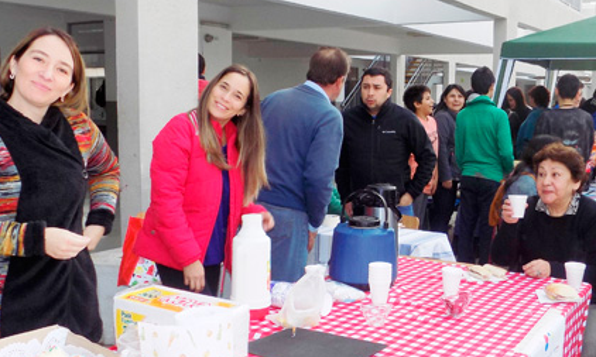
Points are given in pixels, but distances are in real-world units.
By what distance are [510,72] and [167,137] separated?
479 cm

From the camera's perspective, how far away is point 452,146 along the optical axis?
233 inches

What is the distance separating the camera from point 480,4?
24.9 ft

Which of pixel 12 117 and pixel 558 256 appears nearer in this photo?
pixel 12 117

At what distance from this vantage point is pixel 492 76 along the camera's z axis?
4997mm

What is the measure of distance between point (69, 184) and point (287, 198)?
1290 millimetres

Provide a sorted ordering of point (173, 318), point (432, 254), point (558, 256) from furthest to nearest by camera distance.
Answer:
point (432, 254), point (558, 256), point (173, 318)

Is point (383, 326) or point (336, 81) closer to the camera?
point (383, 326)

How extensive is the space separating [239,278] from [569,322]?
3.67ft

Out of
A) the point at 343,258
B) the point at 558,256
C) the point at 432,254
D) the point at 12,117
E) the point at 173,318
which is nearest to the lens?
the point at 173,318

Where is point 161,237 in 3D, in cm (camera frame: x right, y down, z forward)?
(-48, 21, 232)

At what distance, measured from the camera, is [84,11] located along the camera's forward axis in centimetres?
916

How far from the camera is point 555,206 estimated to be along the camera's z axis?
2.67 meters

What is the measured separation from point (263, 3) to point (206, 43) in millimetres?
1237

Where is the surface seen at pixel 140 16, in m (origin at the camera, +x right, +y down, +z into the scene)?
(-0.84, -0.87, 3.44)

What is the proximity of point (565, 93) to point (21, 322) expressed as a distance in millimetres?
4010

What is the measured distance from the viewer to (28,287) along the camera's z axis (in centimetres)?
176

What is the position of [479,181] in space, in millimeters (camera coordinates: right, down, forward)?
(1445, 23, 4898)

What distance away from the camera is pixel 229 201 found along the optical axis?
7.84 feet

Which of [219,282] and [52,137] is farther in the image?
[219,282]

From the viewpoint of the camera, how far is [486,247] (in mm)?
4899

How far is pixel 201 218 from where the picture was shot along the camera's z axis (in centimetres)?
235

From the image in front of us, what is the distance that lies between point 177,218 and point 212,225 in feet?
0.58
